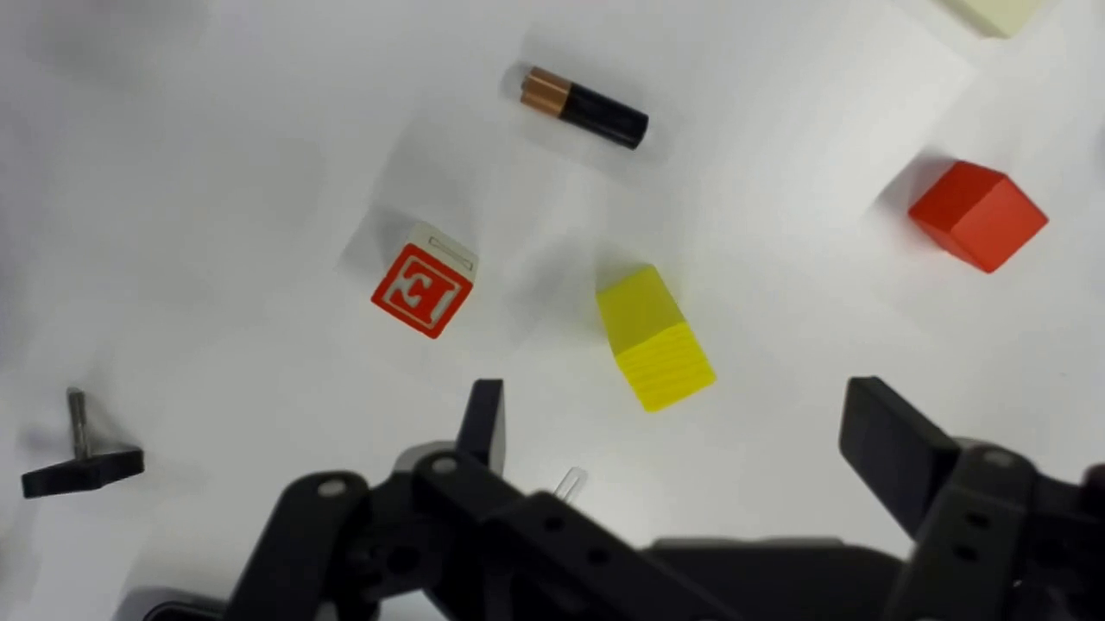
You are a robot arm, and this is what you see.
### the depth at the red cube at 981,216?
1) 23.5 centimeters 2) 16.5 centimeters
1)

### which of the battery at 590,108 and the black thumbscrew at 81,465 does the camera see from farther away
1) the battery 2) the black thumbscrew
2)

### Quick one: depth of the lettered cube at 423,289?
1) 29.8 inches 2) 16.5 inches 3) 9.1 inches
3)

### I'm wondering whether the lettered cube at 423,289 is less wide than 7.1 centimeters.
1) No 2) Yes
2)

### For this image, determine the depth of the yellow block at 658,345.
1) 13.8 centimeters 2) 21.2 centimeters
2)

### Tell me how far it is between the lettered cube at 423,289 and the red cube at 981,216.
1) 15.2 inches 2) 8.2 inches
2)

